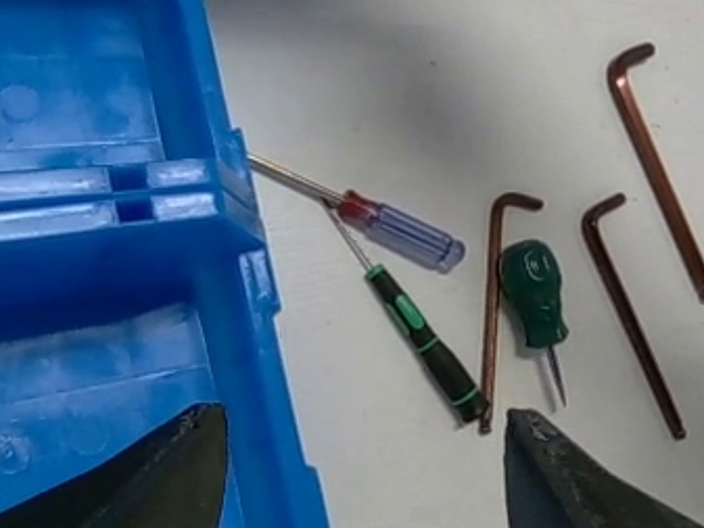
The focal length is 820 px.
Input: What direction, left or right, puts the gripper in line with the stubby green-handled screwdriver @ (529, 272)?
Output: Right
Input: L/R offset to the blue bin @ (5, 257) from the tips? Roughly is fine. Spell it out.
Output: Left: thirteen centimetres
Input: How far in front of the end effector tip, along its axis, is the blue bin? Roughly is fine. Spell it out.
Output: Eleven centimetres
